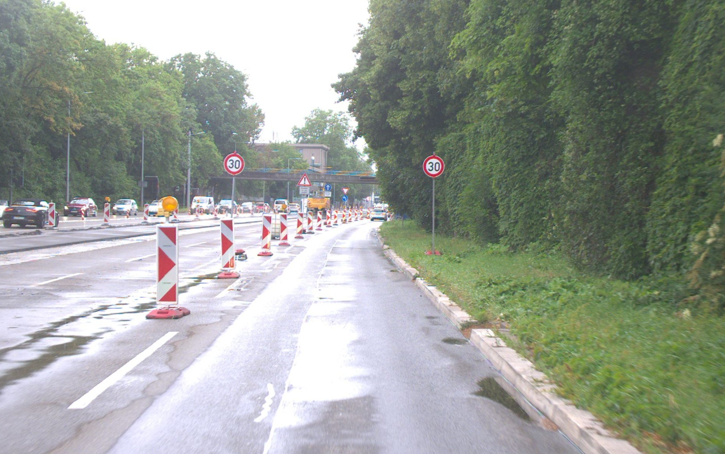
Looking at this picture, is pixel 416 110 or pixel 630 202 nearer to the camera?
pixel 630 202

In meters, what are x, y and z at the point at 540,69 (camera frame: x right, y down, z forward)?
(3.00, -2.63, 22.31)

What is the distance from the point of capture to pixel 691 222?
18.8m

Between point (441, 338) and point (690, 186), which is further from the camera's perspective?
point (690, 186)

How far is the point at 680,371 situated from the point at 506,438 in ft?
8.89

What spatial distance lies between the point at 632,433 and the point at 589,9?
13.0 m

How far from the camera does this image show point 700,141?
1873 centimetres

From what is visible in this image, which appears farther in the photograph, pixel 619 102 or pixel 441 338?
pixel 619 102

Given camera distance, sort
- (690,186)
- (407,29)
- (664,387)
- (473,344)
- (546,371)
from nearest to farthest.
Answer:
(664,387), (546,371), (473,344), (690,186), (407,29)

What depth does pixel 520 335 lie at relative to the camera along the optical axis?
14939 millimetres

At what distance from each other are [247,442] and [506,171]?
30.6 meters

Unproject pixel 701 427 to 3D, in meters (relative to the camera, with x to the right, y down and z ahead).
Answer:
(1.96, 1.15, 7.68)

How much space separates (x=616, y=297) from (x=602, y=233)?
216 inches

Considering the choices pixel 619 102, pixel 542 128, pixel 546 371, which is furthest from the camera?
pixel 542 128

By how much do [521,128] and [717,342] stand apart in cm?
2479

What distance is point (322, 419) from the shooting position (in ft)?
31.7

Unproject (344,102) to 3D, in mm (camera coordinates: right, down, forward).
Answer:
(-856, -5873, 62906)

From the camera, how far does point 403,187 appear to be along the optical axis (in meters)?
73.1

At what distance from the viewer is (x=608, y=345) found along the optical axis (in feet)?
40.2

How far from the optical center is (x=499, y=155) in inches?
1683

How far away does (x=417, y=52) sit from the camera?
191ft

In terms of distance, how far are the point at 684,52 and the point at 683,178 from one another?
207 cm

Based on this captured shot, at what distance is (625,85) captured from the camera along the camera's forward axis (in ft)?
67.2
